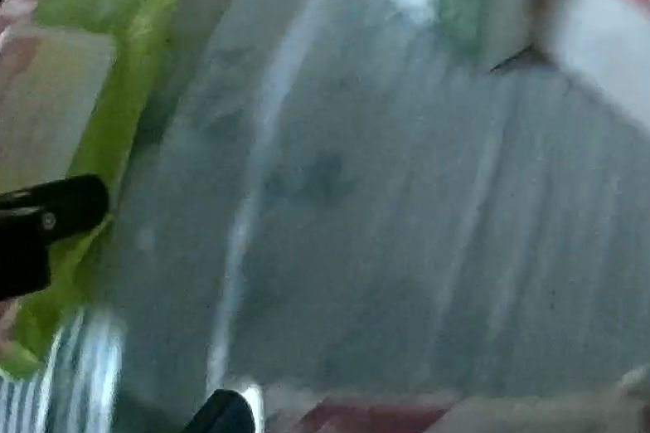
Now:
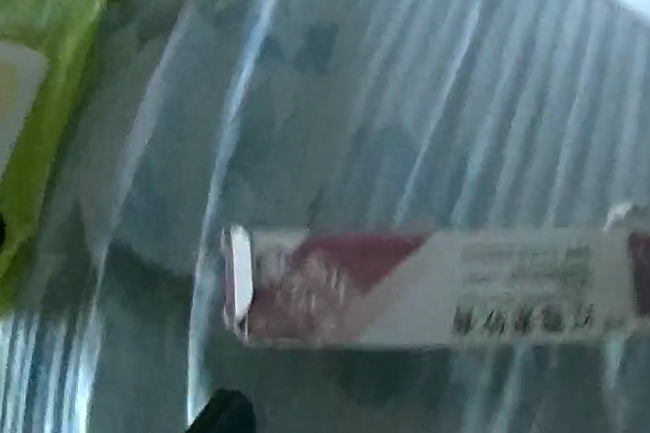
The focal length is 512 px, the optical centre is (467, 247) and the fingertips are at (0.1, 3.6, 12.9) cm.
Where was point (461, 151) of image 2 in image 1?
[478, 308]
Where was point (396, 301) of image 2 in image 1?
out of view
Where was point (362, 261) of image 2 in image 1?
out of view
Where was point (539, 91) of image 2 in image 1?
[558, 239]
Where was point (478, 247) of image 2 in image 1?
[493, 424]
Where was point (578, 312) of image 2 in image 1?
out of view
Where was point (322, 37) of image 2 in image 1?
[328, 167]
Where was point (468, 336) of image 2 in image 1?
out of view
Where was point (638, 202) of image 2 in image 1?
out of view
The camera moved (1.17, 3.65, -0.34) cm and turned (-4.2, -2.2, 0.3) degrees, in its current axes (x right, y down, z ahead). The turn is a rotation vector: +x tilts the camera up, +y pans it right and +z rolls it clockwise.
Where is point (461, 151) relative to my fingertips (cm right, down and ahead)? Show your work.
Match in image 1: (478, 308)
Lens distortion: small
Without the rotation = (478, 308) rotated by (4.2, 2.2, -0.3) degrees = (498, 270)
Disparity in y = 270 - 151 = 119 px
Pixels from centre = 270 - 247 = 23 px
Depth = (focal length · move down - pixels from centre · move ahead) / disparity = (512 · 3.65 - 23 · (-0.34)) / 119 = (1868.8 - (-7.82)) / 119 = 1876.62 / 119 = 15.8 cm
Right of the camera = (x - centre x) · depth / focal length = (461 - 467) · 15.8 / 512 = -0.2 cm
Down from the camera = (y - centre y) · depth / focal length = (151 - 247) · 15.8 / 512 = -3.0 cm
Offset = (right, down, depth) - fingertips = (-0.2, -3.0, 15.8) - (0.1, 3.6, 12.9) = (-0.3, -6.6, 2.9) cm
Between the fingers? no
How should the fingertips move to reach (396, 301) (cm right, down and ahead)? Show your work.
Match in image 1: out of view, so can't triangulate
Depth ≈ 12.4 cm
Right of the camera = (x - centre x) · depth / focal length = (396 - 467) · 12.4 / 512 = -1.7 cm
Down from the camera = (y - centre y) · depth / focal length = (301 - 247) · 12.4 / 512 = 1.3 cm
Offset = (right, down, depth) - fingertips = (-1.7, 1.3, 12.4) - (0.1, 3.6, 12.9) = (-1.8, -2.3, -0.5) cm
Between the fingers? no
